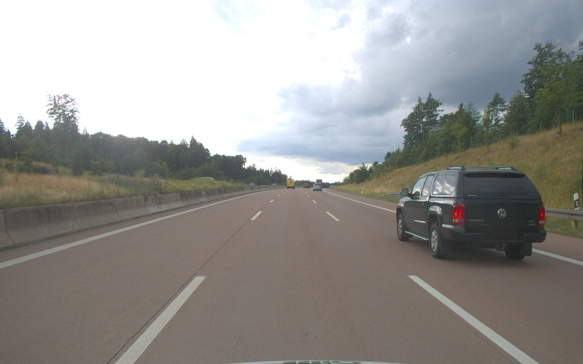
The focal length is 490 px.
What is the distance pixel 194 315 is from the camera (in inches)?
222

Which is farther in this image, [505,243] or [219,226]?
[219,226]

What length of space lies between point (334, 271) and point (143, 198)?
48.4 feet

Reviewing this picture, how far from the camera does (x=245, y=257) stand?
9.95m

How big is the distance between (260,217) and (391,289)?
14.4m

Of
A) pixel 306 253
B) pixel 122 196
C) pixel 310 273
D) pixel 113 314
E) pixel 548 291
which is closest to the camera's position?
pixel 113 314

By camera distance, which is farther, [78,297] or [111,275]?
[111,275]

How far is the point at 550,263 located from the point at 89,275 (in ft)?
26.2

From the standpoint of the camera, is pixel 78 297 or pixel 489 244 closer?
pixel 78 297

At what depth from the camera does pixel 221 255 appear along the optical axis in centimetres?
1009

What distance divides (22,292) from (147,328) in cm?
266

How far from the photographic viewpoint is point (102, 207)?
16.4m

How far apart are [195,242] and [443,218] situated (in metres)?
6.05

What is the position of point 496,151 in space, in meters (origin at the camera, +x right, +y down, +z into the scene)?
(19.49, -2.57, 47.62)

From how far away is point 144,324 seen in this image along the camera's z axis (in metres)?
5.29

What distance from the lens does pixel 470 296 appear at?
268 inches

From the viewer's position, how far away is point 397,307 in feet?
19.9

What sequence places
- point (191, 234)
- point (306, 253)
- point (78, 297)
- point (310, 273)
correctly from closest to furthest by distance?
point (78, 297), point (310, 273), point (306, 253), point (191, 234)

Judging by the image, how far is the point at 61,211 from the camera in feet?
44.1

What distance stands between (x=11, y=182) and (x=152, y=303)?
10.3m

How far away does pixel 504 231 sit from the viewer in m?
7.89

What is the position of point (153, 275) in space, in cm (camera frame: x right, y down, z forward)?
(-230, 149, 788)

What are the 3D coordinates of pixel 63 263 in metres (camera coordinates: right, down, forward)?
(-4.25, 1.46, 8.92)
